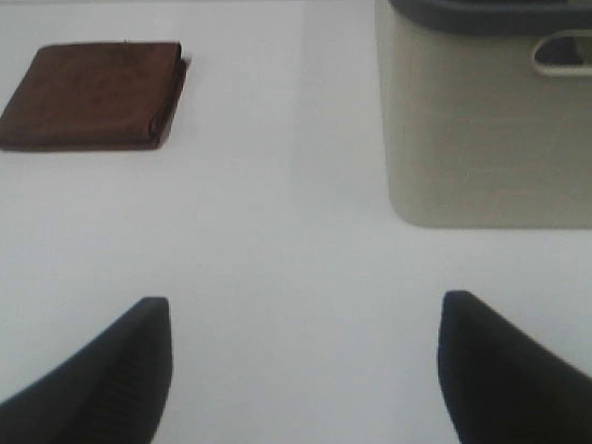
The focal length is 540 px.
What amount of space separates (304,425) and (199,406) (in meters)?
0.07

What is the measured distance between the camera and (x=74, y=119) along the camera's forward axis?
539 millimetres

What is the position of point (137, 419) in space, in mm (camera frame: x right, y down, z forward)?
(-28, 35, 100)

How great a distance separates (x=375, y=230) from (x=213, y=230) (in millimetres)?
141

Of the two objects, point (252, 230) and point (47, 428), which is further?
point (252, 230)

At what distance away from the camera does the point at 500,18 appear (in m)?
0.30

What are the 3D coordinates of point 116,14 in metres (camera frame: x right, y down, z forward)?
(-0.229, -0.264, 0.684)

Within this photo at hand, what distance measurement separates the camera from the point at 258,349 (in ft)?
1.35

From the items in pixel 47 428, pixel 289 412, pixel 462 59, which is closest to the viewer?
pixel 47 428

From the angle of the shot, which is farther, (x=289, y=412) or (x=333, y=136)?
(x=333, y=136)

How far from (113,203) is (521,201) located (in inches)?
13.89

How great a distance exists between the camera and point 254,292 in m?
0.44

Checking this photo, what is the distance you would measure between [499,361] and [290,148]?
17.74 inches

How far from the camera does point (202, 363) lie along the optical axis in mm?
407

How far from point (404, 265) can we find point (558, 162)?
14.0cm

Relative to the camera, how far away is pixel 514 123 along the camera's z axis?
361mm

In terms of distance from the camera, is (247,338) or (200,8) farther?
(200,8)

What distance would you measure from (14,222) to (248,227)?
210 mm

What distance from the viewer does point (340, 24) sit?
65.3 centimetres

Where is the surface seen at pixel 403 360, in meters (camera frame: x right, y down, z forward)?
(0.078, 0.100, 0.401)

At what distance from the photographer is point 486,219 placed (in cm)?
44.8

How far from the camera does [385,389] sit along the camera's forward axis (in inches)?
15.34

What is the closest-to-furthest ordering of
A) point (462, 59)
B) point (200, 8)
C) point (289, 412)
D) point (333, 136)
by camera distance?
point (462, 59)
point (289, 412)
point (333, 136)
point (200, 8)
